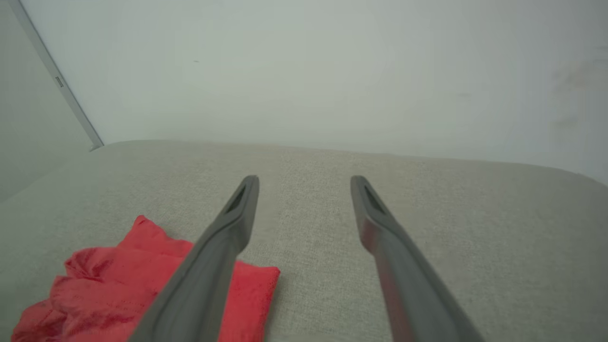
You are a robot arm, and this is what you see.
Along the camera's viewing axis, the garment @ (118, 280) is 0.224 metres out.
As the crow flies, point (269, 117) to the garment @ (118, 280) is 0.496 metres.
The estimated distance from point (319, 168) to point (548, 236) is 0.307 metres.
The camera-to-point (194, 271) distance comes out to 0.063 metres.
